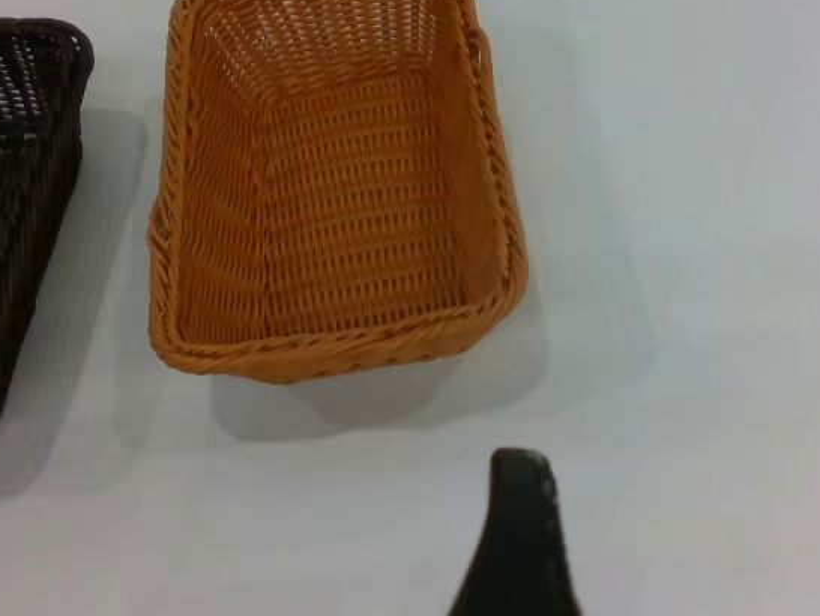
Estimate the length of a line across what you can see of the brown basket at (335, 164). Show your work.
Actual size ≈ 19.6 cm
Opposite edges: (162, 165), (507, 154)
Size in the image = √((507 − 162)² + (165 − 154)²) = 345 px
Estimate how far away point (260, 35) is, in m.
0.620
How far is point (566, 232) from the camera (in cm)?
56.0
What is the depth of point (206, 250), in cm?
52.9
